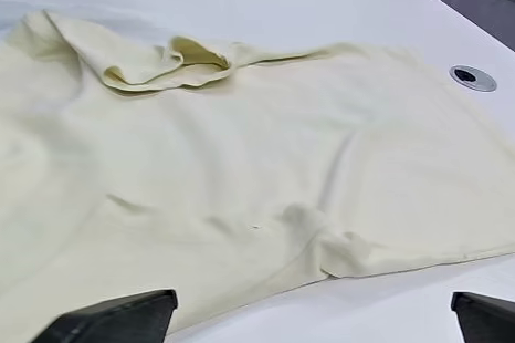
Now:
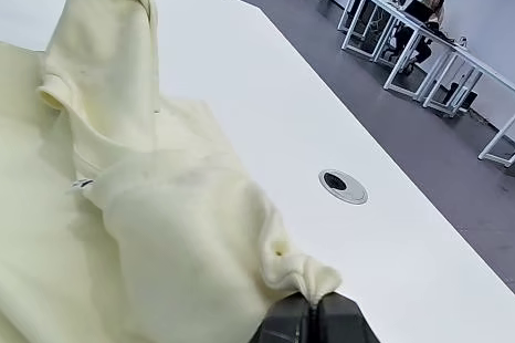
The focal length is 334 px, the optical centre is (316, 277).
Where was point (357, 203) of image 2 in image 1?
[488, 90]
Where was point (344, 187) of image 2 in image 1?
[474, 79]
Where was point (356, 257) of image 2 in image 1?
[502, 133]
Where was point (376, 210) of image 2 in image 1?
[511, 97]
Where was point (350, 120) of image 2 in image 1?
[462, 19]
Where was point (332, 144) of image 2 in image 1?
[453, 44]
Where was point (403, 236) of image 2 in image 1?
out of view
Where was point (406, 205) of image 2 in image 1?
out of view
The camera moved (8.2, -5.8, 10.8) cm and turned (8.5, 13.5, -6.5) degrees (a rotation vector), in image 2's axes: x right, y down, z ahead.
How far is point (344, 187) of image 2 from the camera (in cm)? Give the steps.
In image 1: (474, 79)
Lens distortion: small
Corrected for the turn = (474, 79) rotated by (-8.5, -13.5, 6.5) degrees = (394, 165)
Disparity in x = 394 - 344 = 50 px
Pixels from centre = 394 - 316 = 78 px
Depth = (focal length · move right - pixels from centre · move ahead) / disparity = (334 · 8.2 - 78 · 10.8) / 50 = (2738.8 - 842.4) / 50 = 1896.4 / 50 = 37.9 cm
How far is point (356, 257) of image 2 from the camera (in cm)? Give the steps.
In image 1: (502, 133)
Lens distortion: small
Corrected for the turn = (502, 133) rotated by (-8.5, -13.5, 6.5) degrees = (414, 214)
Disparity in x = 414 - 356 = 58 px
Pixels from centre = 414 - 316 = 98 px
Depth = (focal length · move right - pixels from centre · move ahead) / disparity = (334 · 8.2 - 98 · 10.8) / 58 = (2738.8 - 1058.4) / 58 = 1680.4 / 58 = 29.0 cm
